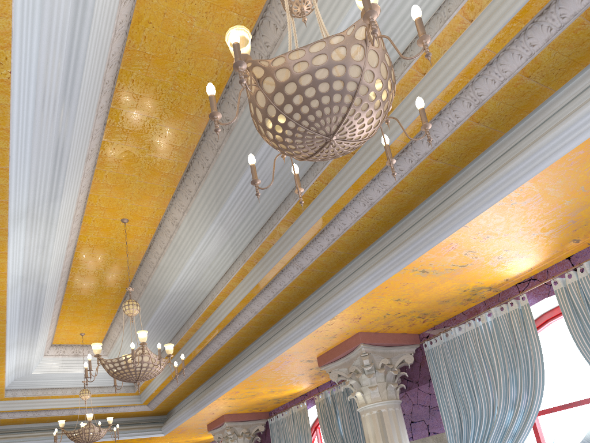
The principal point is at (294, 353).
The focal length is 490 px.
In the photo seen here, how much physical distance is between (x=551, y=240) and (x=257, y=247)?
3000mm

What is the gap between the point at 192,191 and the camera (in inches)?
217

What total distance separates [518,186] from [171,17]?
9.51ft

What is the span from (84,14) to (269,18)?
139 centimetres

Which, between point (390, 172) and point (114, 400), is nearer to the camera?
point (390, 172)

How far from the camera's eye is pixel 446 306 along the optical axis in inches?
235

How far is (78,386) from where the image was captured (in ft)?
33.6

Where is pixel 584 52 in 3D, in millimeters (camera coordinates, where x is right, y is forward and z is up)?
(1899, 3236, 1979)

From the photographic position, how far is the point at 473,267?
495 cm

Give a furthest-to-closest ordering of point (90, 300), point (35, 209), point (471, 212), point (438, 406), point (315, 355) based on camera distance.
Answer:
point (90, 300)
point (315, 355)
point (438, 406)
point (35, 209)
point (471, 212)

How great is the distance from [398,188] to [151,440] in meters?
9.45

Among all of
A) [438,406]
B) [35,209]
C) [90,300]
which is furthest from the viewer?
[90,300]

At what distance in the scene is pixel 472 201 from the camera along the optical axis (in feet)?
12.8

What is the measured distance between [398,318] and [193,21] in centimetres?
375

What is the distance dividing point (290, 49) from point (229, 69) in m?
2.26

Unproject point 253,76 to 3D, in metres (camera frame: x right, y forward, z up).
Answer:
(-0.18, 2.14, 1.20)

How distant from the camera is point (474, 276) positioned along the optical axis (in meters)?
5.18

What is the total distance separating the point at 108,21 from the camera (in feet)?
11.1

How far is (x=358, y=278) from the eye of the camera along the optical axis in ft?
16.8

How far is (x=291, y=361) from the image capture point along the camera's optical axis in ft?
23.6

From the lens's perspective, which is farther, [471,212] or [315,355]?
[315,355]

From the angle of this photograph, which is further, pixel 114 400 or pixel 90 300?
pixel 114 400

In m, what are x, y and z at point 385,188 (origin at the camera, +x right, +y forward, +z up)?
(0.81, 4.39, 1.47)
